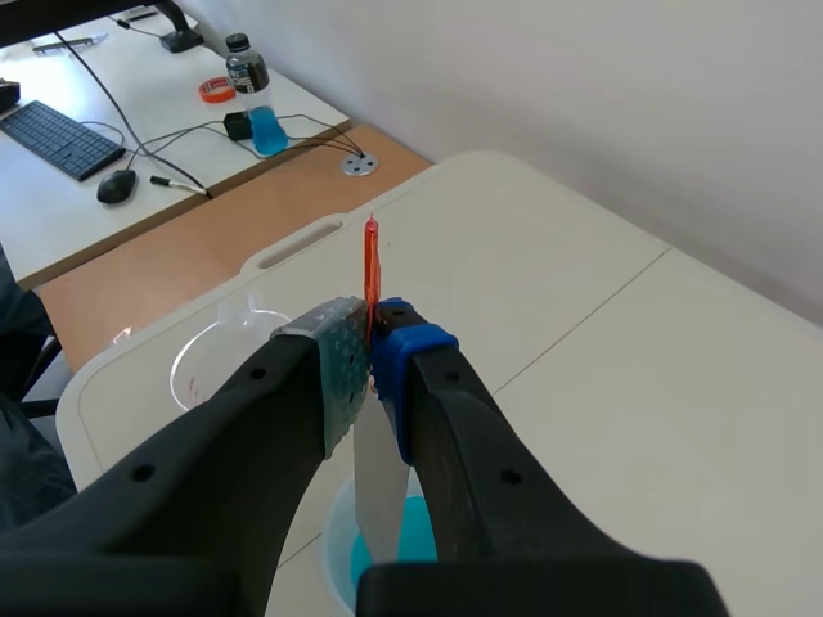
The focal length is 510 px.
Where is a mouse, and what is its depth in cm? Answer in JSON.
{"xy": [116, 187], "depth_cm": 95.6}
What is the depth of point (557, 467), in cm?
37.2
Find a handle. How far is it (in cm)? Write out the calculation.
Location: (264, 260)
Endpoints: (242, 272), (342, 216)
Size in pixels = √((342 - 242)² + (272 - 216)²) = 115 px
Physical size ≈ 12.7 cm
Depth = focal length × physical size / size in pixels = 510 × 12.7 / 115 = 56.3 cm
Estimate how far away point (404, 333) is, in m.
0.107
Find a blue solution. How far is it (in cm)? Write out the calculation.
Location: (270, 140)
Endpoints: (255, 109), (277, 154)
Size in pixels = √((277 - 255)² + (154 - 109)²) = 50 px
Physical size ≈ 9.4 cm
Depth = focal length × physical size / size in pixels = 510 × 9.4 / 50 = 95.9 cm
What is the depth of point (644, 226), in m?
0.680
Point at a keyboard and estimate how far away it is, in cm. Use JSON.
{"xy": [67, 144], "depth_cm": 108.5}
